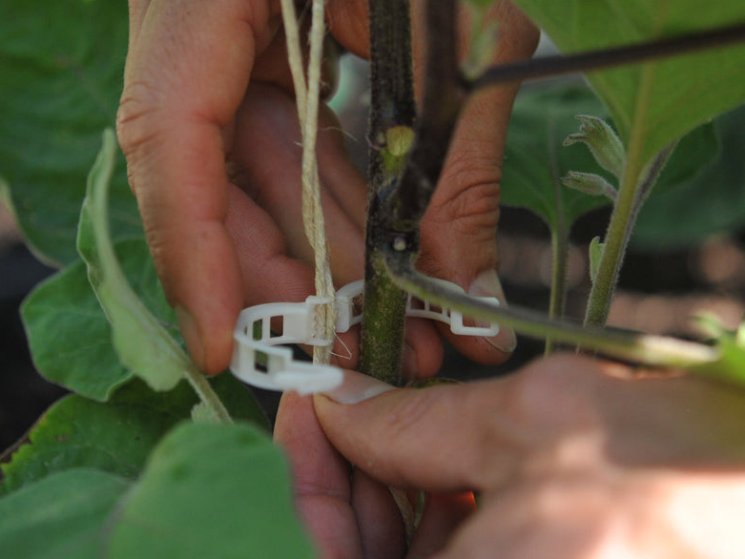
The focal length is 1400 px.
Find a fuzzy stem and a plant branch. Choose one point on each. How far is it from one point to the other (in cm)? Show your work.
Fuzzy stem: pixel (560, 329), depth ≈ 22.9 cm
Plant branch: pixel (683, 45), depth ≈ 21.9 cm
Gap across the image ≈ 4.8 cm
Depth gap = 22.9 - 21.9 = 1.0 cm
Distance = sqrt(gap across the image^2 + depth gap^2) = sqrt(4.8^2 + 1.0^2) = 4.9 cm
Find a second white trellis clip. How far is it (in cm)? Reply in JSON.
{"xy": [306, 327], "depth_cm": 29.6}
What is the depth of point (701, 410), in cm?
22.9
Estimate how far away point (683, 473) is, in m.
0.218
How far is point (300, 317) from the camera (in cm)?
30.0
